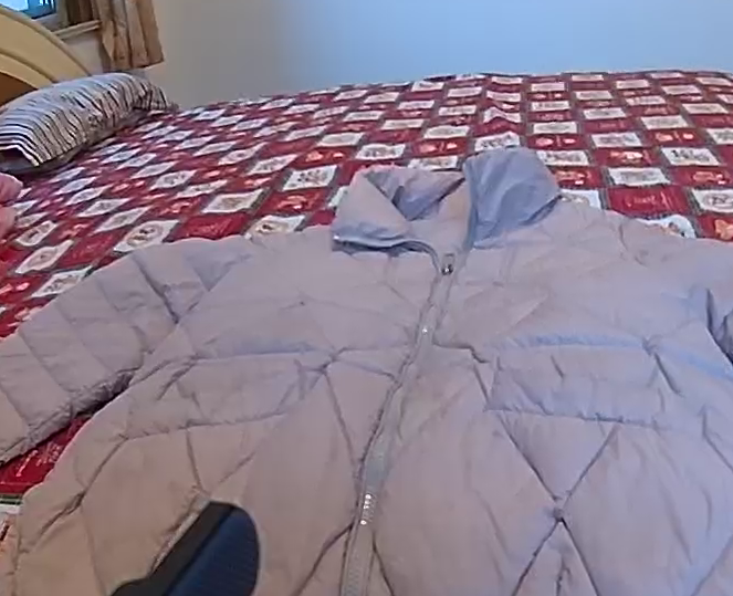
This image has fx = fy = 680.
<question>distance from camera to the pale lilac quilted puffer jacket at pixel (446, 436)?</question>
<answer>approx. 0.376 metres</answer>
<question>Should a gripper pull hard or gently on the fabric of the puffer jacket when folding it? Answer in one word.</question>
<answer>Gently</answer>
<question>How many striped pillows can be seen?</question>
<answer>One striped pillow</answer>
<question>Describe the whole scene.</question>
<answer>A pale, quilted puffer jacket is laid out flat on a bed with a red and white checked cover. A striped pillow lies near a curved headboard at the far left, with a curtain and part of a window behind it. A dark gripper tip reaches in at the bottom of the view, in front of a plain pale wall in the background.</answer>
